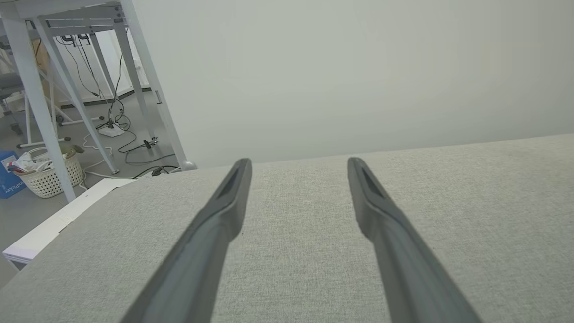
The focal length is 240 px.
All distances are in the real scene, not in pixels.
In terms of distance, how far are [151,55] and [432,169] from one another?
63.0 centimetres

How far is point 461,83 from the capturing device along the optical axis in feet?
1.775

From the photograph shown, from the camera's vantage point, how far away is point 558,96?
539 mm

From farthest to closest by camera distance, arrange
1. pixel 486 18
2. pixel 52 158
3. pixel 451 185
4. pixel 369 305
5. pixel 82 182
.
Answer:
pixel 82 182, pixel 52 158, pixel 486 18, pixel 451 185, pixel 369 305

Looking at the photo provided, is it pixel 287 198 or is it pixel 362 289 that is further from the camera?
pixel 287 198

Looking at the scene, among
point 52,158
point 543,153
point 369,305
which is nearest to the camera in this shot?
point 369,305

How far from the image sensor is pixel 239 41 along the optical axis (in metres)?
0.529

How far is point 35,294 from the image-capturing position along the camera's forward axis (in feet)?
0.822

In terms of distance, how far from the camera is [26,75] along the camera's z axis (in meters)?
0.734

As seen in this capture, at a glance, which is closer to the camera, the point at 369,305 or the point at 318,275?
the point at 369,305

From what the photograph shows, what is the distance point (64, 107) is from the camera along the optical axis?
2512 millimetres

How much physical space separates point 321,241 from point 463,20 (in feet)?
1.791

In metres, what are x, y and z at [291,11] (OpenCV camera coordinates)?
(0.009, -0.315, 0.489)

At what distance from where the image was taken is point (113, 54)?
2.444m

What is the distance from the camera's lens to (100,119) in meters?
2.076

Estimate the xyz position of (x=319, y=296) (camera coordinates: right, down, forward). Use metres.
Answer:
(0.028, 0.114, 0.208)

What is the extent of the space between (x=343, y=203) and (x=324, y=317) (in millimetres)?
133

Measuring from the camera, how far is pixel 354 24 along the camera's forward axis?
1.618ft

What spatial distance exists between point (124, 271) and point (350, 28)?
1.836 ft

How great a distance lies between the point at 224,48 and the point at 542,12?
26.80 inches

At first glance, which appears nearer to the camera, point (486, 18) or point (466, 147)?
point (466, 147)

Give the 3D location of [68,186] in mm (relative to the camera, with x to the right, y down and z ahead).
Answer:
(-859, 100, 935)

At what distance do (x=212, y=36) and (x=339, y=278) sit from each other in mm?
537
